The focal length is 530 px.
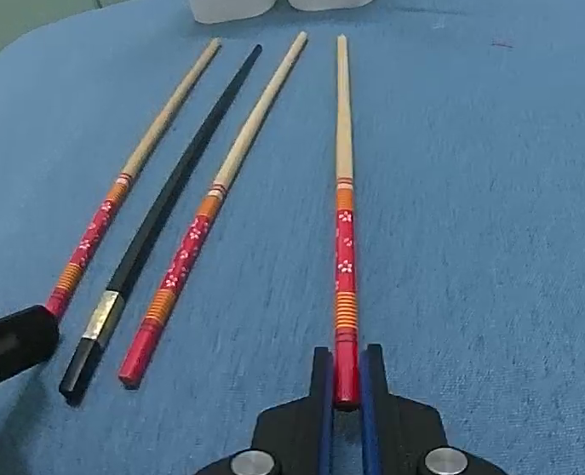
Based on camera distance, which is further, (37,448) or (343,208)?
(343,208)

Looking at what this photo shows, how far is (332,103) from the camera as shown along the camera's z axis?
0.807 feet

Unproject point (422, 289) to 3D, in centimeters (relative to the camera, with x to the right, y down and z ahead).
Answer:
(4.0, 1.6, 15.6)

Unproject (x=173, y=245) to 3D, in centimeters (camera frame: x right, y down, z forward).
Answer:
(-4.5, 0.3, 19.4)

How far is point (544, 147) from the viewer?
19.2cm

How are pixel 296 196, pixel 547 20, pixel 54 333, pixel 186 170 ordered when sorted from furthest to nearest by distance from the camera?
1. pixel 547 20
2. pixel 186 170
3. pixel 296 196
4. pixel 54 333

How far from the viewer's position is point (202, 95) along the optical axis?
28.1cm

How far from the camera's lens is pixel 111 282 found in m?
0.180

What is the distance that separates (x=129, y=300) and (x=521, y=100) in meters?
0.189

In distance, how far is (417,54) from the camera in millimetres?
271

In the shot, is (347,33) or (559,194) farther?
(347,33)

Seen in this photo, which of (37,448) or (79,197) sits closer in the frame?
(37,448)

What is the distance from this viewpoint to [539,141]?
196mm

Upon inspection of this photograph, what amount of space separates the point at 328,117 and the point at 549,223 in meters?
0.114

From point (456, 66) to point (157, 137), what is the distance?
15.8 centimetres

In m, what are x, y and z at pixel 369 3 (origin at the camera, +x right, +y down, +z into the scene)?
(0.052, -0.166, 0.343)

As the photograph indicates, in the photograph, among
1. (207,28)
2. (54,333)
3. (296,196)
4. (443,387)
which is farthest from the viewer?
(207,28)

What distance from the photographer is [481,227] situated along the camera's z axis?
6.64 inches

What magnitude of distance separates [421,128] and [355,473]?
0.493 ft

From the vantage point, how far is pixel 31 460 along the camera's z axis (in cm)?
13.7

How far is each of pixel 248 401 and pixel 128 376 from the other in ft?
0.126

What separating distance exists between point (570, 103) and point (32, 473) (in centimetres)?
25.9

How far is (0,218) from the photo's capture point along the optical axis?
0.238m
